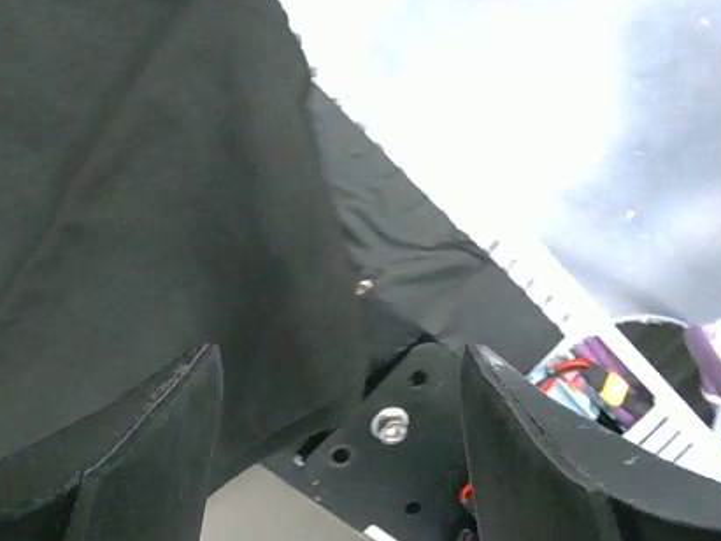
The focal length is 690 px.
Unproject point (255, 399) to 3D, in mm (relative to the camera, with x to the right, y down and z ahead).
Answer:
(-37, 45, 236)

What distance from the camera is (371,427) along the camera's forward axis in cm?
25.3

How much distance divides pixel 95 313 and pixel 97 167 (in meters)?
0.048

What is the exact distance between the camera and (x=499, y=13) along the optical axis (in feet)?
0.721

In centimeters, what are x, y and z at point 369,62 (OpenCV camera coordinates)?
(0.3, -6.4, 21.3)

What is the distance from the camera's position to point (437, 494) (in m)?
0.270

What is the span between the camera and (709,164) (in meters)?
0.257

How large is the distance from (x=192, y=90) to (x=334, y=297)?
7.9 centimetres

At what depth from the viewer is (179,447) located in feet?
0.374

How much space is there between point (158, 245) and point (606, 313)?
168mm

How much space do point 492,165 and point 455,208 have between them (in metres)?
0.019

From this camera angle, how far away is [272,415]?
9.35 inches

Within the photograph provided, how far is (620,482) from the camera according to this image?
0.078 metres

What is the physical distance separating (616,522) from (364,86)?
17.1 centimetres

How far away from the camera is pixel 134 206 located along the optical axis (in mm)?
208

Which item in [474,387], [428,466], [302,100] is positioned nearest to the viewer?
[474,387]

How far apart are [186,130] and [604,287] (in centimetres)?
16.3

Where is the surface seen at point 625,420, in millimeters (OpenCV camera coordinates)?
(108, 61, 283)

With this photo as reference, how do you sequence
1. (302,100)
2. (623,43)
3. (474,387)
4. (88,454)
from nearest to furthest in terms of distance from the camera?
(88,454)
(474,387)
(302,100)
(623,43)

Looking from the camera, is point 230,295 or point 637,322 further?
point 637,322

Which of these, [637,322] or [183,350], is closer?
[183,350]

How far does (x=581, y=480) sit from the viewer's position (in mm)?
79

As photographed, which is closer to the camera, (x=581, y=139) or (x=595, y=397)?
(x=581, y=139)
